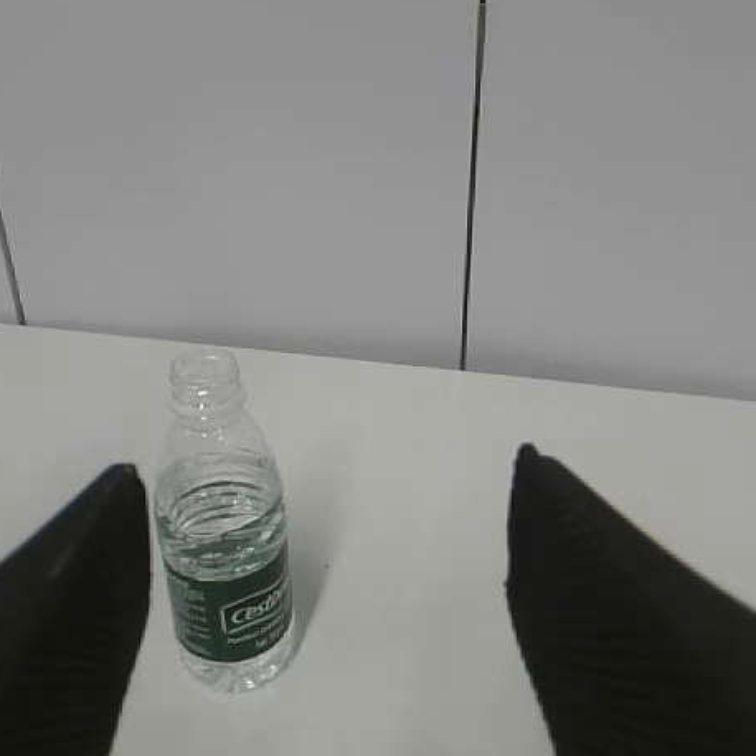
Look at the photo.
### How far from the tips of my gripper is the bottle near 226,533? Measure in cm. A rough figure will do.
roughly 25 cm

